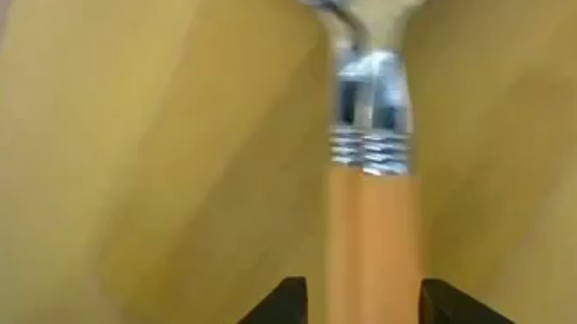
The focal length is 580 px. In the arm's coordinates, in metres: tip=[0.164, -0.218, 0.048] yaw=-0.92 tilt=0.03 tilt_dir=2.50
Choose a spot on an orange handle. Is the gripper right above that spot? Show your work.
Orange handle: at (374, 319)
Going straight down, the gripper lands at: (361, 261)
Error right in the image ≈ 0.003 m
Error up in the image ≈ -0.011 m
Image right, in the arm's axes = (cos(yaw), sin(yaw)) = (cos(-0.92), sin(-0.92)) = (0.606, -0.796)
Image up, in the arm's axes = (-sin(yaw), cos(yaw)) = (0.796, 0.606)
Move = error right * image right + error up * image up = 0.003 * (0.606, -0.796) + (-0.011) * (0.796, 0.606) = (-0.007, -0.009) m
New position = tip + move = (0.164, -0.218) + (-0.007, -0.009) = (0.157, -0.227) m
Length of the move = sqrt((-0.007)^2 + (-0.009)^2) = 0.011 m
Lined up (within 0.02 m)? 0.011 < 0.02, so yes
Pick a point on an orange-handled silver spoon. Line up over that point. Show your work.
Orange-handled silver spoon: at (372, 144)
Going straight down, the gripper lands at: (361, 261)
Error right in the image ≈ 0.002 m
Error up in the image ≈ 0.025 m
Image right, in the arm's axes = (cos(yaw), sin(yaw)) = (cos(-0.92), sin(-0.92)) = (0.606, -0.796)
Image up, in the arm's axes = (-sin(yaw), cos(yaw)) = (0.796, 0.606)
Move = error right * image right + error up * image up = 0.002 * (0.606, -0.796) + 0.025 * (0.796, 0.606) = (0.021, 0.014) m
New position = tip + move = (0.164, -0.218) + (0.021, 0.014) = (0.185, -0.204) m
Length of the move = sqrt(0.021^2 + 0.014^2) = 0.025 m
Already lined up (within 0.02 m)? 0.025 >= 0.02, so no
